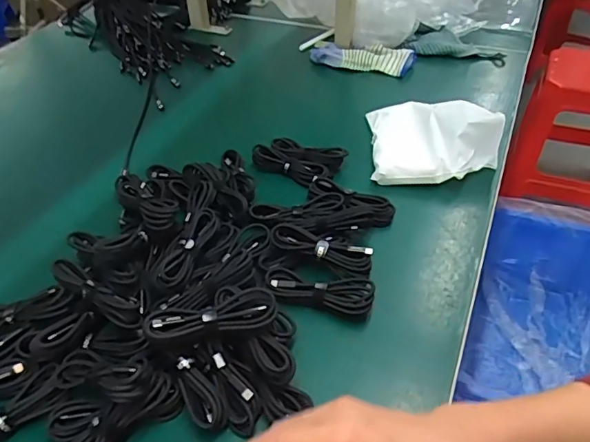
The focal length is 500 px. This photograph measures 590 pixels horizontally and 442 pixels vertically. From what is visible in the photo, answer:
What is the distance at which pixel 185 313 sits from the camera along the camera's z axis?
1.400ft

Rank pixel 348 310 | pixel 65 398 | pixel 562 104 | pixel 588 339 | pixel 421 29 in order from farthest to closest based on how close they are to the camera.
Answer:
pixel 562 104 → pixel 588 339 → pixel 421 29 → pixel 348 310 → pixel 65 398

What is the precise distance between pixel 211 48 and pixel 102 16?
28.0cm

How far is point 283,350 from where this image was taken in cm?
42.5

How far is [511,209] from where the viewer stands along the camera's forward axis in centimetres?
140.0

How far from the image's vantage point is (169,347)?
0.43 m

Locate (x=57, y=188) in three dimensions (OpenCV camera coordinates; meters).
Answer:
(-0.336, -0.046, 0.702)

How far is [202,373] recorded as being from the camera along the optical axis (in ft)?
1.39

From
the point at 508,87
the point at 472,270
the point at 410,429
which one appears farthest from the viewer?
the point at 508,87

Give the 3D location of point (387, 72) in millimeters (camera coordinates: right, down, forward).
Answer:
(171, -276, 920)

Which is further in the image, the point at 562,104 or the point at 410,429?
the point at 562,104

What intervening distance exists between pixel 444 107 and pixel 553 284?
1036 millimetres

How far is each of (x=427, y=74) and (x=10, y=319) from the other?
2.574 feet

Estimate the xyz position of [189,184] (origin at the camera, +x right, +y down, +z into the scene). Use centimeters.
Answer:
(-13.6, -4.6, 63.5)

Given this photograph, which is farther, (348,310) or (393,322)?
(393,322)

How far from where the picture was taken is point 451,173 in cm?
63.7

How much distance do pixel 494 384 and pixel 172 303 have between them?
1.06 meters

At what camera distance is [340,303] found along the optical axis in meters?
0.49

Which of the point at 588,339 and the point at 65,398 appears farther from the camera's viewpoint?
the point at 588,339

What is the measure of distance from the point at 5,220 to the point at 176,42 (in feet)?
1.69

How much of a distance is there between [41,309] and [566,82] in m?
1.66

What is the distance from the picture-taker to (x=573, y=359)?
130.5cm

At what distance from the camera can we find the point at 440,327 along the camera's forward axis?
0.54m
